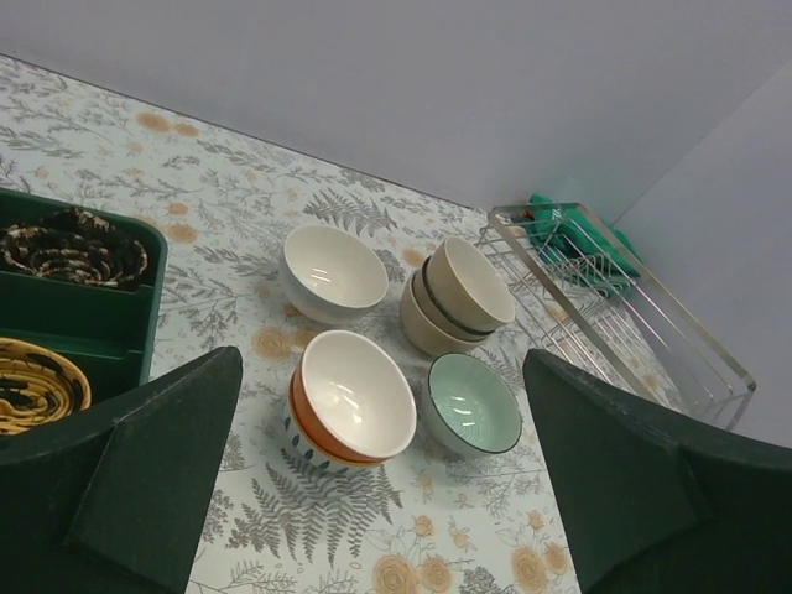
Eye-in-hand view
Measured across, the white bowl at (334, 279) comes to 11.2 centimeters.
The camera sees the pale teal bowl at (468, 405) at a depth of 51.6 centimeters.
The green compartment tray is at a depth of 38.1 centimeters.
